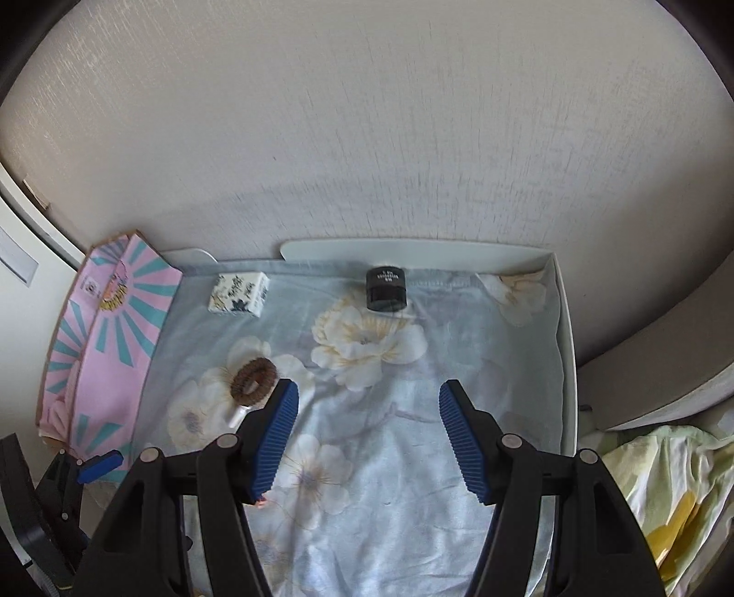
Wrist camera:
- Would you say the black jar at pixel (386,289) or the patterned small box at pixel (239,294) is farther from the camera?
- The patterned small box.
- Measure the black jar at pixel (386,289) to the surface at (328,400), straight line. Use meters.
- About 0.098 meters.
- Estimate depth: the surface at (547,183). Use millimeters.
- About 152 millimeters.
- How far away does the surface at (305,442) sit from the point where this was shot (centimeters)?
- About 19.8 centimeters.
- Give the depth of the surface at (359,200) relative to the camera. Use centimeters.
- About 20.4 centimeters.
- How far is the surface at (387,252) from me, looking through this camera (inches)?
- About 9.5 inches.
